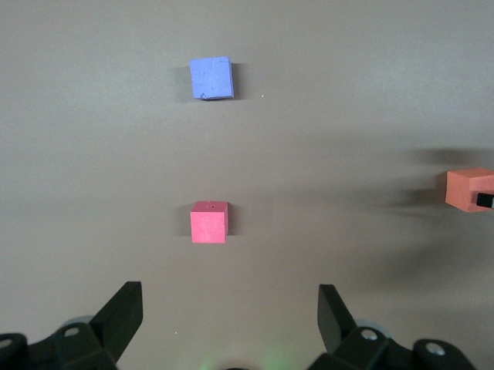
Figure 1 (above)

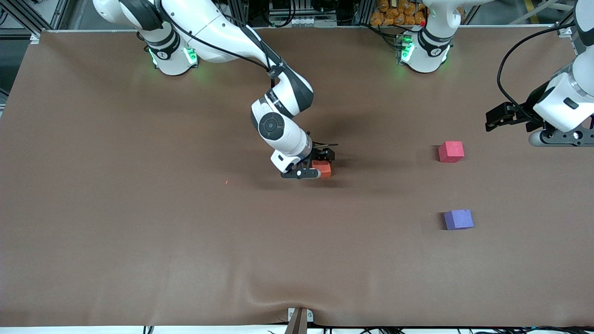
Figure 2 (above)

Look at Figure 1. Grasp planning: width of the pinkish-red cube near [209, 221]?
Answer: 6.7 cm
